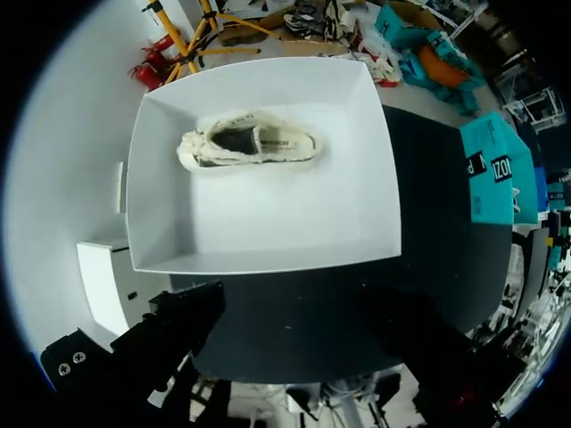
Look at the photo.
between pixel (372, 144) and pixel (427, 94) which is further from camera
pixel (427, 94)
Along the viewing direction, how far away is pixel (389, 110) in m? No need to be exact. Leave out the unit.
0.34
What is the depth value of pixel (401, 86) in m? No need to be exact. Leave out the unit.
1.11
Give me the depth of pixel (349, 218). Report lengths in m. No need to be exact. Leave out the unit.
0.34
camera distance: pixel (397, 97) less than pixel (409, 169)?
nope
